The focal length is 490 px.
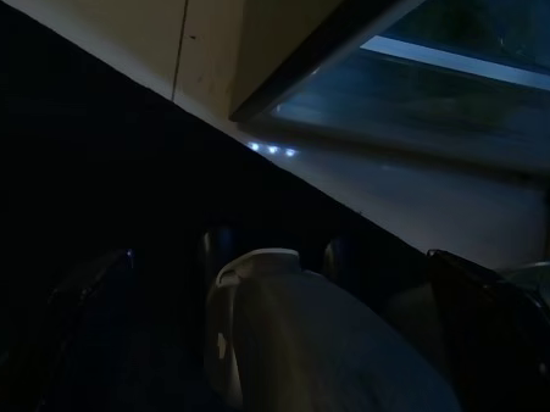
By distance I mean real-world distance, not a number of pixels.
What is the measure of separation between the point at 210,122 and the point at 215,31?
0.117 metres

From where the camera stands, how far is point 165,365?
58.6 cm

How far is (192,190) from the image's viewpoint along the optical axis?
60.4cm

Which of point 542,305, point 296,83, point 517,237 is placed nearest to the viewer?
point 542,305

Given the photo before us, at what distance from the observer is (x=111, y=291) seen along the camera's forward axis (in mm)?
86

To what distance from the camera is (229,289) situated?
0.893 ft

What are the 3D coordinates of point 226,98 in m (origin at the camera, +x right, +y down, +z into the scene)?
(-0.063, -0.138, 0.619)

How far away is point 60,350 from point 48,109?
1.858ft

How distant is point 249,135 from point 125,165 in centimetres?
16.3

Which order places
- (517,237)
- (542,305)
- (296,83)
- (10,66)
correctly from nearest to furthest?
(542,305) < (296,83) < (10,66) < (517,237)

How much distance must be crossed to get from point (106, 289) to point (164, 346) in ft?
1.769

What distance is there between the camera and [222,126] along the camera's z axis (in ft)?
2.035

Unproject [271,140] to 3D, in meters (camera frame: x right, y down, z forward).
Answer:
(-0.005, -0.086, 0.643)

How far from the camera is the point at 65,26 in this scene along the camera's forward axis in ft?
1.876

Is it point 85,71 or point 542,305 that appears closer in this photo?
point 542,305

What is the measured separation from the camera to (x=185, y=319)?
1.960 ft

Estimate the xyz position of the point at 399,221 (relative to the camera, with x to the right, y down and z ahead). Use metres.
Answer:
(0.175, 0.022, 0.696)

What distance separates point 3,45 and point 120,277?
1.897 feet

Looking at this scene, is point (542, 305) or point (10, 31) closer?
point (542, 305)

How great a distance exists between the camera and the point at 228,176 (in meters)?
0.618

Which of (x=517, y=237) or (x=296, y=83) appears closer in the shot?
(x=296, y=83)

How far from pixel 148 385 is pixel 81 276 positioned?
551 millimetres

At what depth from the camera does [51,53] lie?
0.565 m
